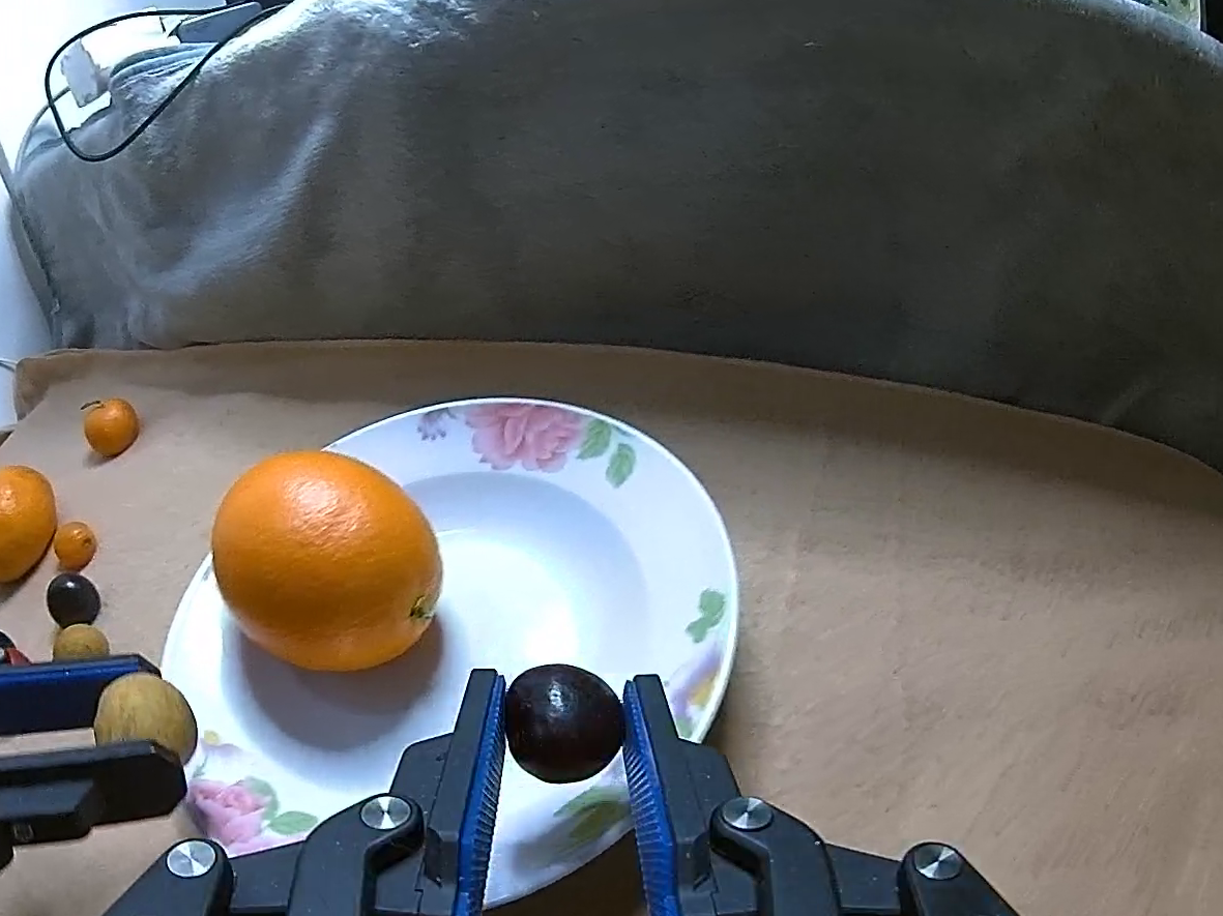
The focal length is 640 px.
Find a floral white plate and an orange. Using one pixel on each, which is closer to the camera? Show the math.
Floral white plate: at (583, 547), depth ≈ 20.3 cm
Orange: at (324, 556), depth ≈ 15.7 cm
Compare the depths: 15.7 < 20.3
Closer: orange
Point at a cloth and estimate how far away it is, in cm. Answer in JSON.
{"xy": [894, 159], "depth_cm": 16.2}
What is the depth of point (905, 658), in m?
0.165
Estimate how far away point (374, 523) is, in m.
0.164
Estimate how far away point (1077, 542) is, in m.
0.171
